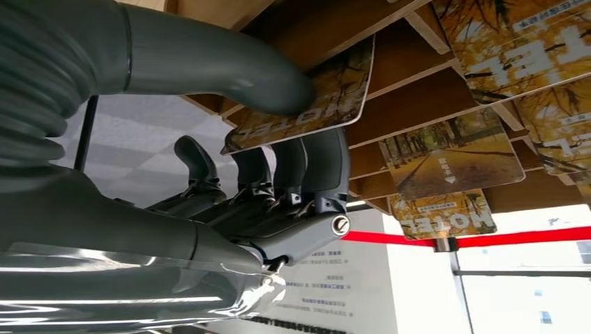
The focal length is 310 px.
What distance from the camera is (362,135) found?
6.89 inches

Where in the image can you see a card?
(314, 97)

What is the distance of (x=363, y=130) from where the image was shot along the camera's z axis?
176mm
